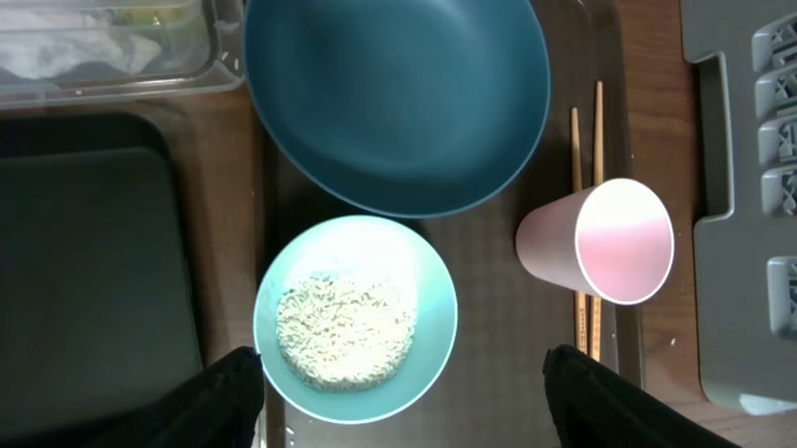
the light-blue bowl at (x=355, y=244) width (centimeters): 11.9
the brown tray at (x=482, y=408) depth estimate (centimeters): 30.3
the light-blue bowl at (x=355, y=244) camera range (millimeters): 270
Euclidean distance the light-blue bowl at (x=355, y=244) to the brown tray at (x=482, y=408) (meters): 0.158
